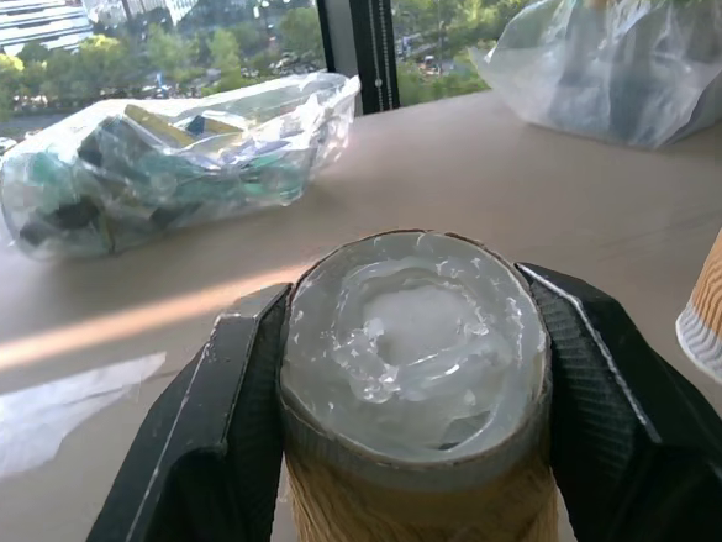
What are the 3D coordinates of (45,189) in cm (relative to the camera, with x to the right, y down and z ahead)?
(-22.2, -5.7, 33.8)

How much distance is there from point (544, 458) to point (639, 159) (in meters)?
0.433

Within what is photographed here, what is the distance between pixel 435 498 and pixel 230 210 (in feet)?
1.158

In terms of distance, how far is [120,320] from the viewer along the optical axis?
310mm

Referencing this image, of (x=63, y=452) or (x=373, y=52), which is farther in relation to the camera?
(x=373, y=52)

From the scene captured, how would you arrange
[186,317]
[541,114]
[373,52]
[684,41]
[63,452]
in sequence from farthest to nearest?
1. [373,52]
2. [541,114]
3. [684,41]
4. [186,317]
5. [63,452]

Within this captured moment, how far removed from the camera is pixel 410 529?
71 millimetres

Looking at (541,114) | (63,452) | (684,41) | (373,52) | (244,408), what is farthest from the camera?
(373,52)

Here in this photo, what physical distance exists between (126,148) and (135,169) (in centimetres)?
1.9

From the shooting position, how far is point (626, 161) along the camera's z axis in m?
0.428

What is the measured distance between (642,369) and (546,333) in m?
0.017

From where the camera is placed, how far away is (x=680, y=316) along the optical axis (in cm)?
23.2

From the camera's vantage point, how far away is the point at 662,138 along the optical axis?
42.4 cm

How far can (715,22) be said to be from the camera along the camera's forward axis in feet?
1.353

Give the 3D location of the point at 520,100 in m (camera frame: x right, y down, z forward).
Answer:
(0.173, -0.185, 0.525)

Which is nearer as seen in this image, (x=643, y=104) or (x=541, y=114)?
(x=643, y=104)

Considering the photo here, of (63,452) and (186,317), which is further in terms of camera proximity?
(186,317)

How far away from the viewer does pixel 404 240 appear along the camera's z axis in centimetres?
10.5

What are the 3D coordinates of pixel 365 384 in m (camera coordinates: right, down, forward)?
(0.001, 0.018, 0.077)

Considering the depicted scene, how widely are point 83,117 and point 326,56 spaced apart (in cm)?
66.0

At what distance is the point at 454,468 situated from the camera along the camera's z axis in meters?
0.066

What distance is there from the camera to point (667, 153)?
1.402ft
